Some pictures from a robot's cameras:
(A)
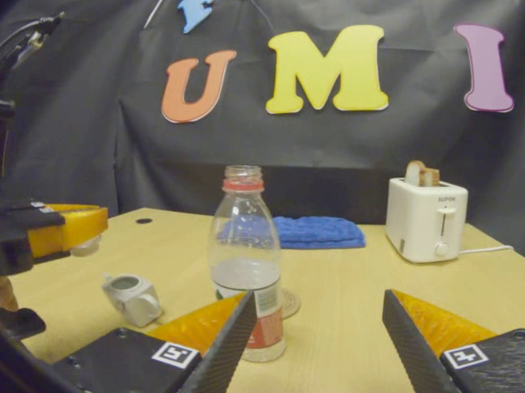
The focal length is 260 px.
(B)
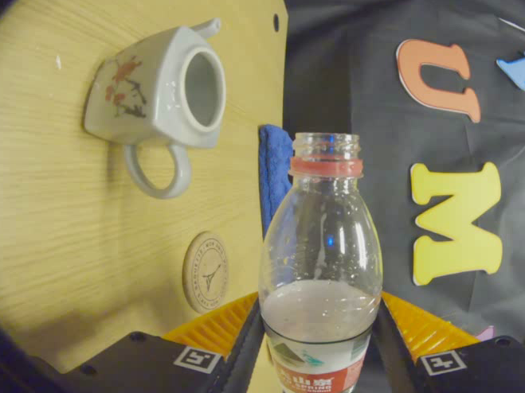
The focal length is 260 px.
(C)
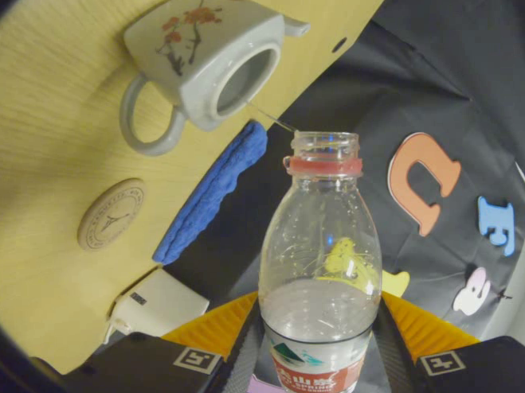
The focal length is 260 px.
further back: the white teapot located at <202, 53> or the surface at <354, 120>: the surface at <354, 120>
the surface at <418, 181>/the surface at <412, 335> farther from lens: the surface at <418, 181>
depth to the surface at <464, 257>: 76 cm
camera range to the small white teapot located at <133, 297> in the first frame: 24 cm
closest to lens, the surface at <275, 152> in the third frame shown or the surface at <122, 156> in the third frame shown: the surface at <122, 156> in the third frame shown
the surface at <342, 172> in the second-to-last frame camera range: 10 cm
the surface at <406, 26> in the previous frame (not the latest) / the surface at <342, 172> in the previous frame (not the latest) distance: 97 cm
